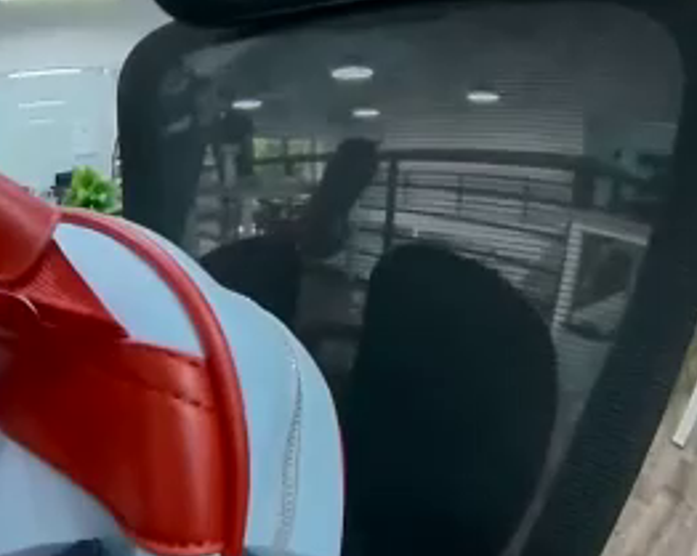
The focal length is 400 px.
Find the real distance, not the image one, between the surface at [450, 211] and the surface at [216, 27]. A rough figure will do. 26 centimetres
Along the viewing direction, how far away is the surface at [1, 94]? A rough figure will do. 326 centimetres
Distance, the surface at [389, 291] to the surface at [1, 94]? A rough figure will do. 522 centimetres
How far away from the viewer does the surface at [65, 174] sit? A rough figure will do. 385 centimetres
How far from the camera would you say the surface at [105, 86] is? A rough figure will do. 403 centimetres
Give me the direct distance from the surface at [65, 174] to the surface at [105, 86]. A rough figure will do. 119 centimetres
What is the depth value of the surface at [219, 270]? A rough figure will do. 34 centimetres
